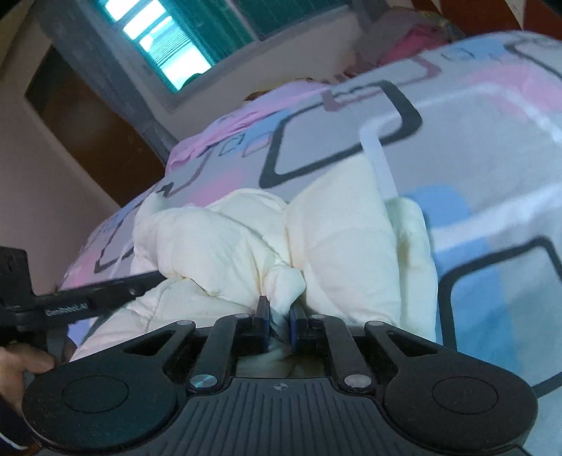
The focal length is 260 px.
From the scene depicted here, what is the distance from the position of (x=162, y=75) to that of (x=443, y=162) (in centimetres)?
215.4

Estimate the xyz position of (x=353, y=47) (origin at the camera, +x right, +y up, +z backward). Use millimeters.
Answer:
(466, 1294, -1339)

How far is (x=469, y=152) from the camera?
226 mm

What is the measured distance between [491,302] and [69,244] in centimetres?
275.6

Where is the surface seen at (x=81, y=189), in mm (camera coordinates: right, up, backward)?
(-2047, 550, -2070)

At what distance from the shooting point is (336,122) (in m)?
0.429

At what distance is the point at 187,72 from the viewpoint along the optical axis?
1.656m

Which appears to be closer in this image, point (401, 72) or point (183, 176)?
point (401, 72)

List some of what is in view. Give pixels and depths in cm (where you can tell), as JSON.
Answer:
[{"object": "bed cover", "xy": [474, 140], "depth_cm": 23.1}, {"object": "dark door", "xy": [87, 133], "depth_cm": 178.8}, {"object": "window", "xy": [197, 38]}]

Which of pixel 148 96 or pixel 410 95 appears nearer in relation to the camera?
pixel 410 95

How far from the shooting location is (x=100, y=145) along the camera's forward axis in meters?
1.885

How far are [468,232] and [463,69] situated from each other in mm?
417

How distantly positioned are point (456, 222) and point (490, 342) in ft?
0.366

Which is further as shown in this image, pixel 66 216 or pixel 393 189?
pixel 66 216

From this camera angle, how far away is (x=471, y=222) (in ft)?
0.618

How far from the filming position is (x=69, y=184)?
194.0 centimetres

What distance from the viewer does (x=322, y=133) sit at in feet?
1.398

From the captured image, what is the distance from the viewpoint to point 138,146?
1.918m
